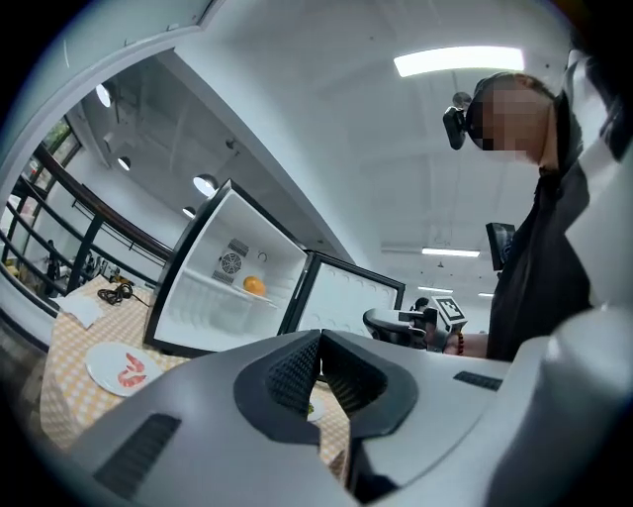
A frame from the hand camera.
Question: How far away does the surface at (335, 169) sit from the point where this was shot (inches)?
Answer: Looks like 85.8 in.

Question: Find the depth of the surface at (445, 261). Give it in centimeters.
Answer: 374.5 cm or so.

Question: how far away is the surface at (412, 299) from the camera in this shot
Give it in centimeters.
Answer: It's roughly 549.3 cm from the lens.

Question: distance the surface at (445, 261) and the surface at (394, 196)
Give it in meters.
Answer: The distance is about 2.837 m.

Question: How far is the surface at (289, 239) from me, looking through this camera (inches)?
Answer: Its depth is about 21.2 in.

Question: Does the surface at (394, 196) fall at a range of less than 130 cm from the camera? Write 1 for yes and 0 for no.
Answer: 0

